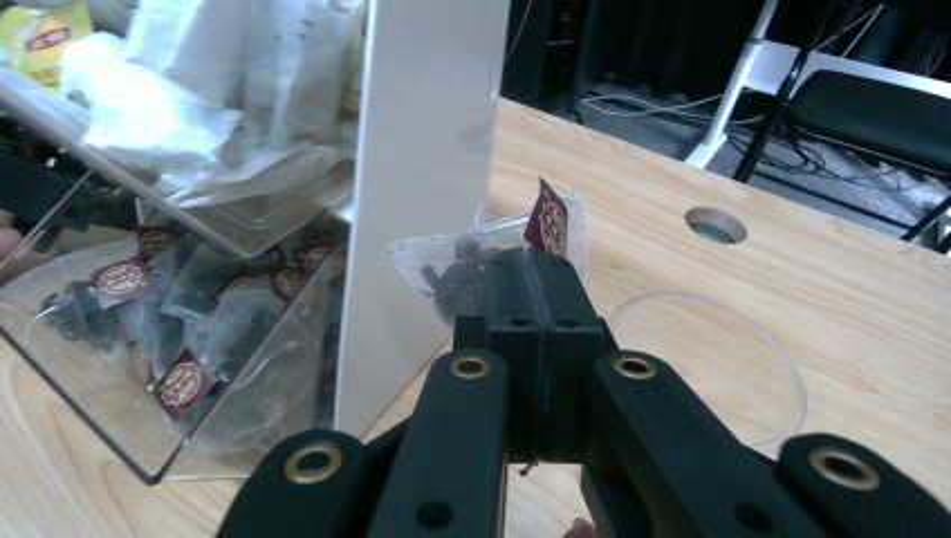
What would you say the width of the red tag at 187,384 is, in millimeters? 18
